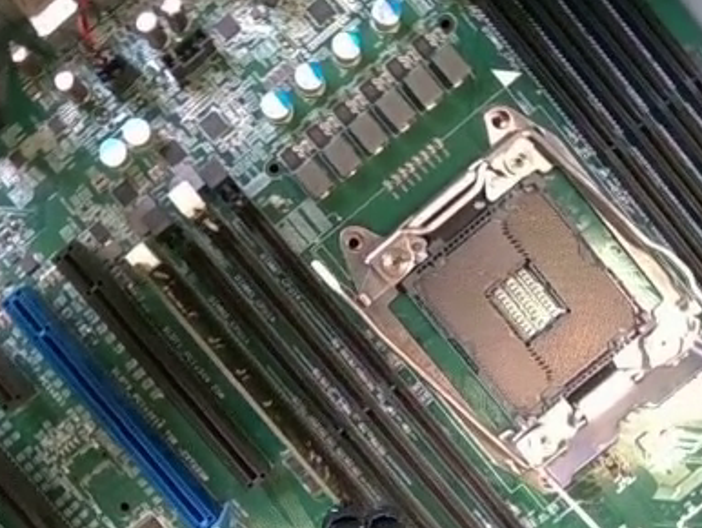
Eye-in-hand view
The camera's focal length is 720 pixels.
camera to the empty processor socket located at (528, 299) distance pls
(in cm)
21.9 centimetres.
What distance separates the green motherboard located at (2, 253) from the camera? (in cm)
21.3 centimetres.
is pixel (450, 206) closer than 40 centimetres to the camera
Yes or no?
Yes.
what is distance of pixel (619, 168) to the camera
(in cm)
21.7 centimetres.
What's the range from the camera to pixel (77, 476)? (in cm)
21.2 centimetres.
What's the 3D distance pixel (371, 496) to the empty processor socket located at (528, 299)? (in cm)
7.6 centimetres.
Work out how far pixel (248, 368) is from the camera's viewpoint. (in cm)
21.3 centimetres.
